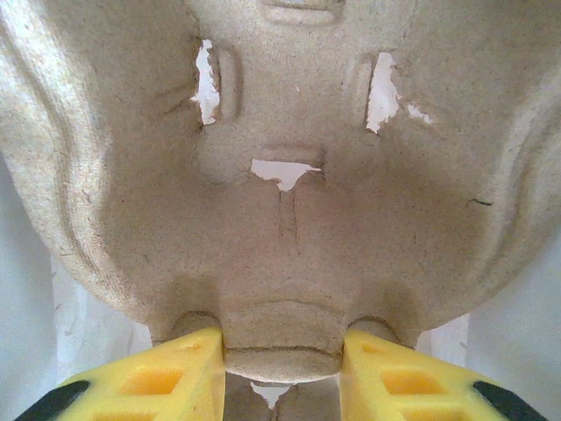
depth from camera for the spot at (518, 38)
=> About 2.7 inches
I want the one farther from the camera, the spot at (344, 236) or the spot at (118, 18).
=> The spot at (344, 236)
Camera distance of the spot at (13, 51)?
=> About 2.2 inches
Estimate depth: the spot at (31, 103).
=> About 2.4 inches
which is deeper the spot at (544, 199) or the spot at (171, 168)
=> The spot at (171, 168)
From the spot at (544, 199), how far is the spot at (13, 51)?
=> About 4.1 inches
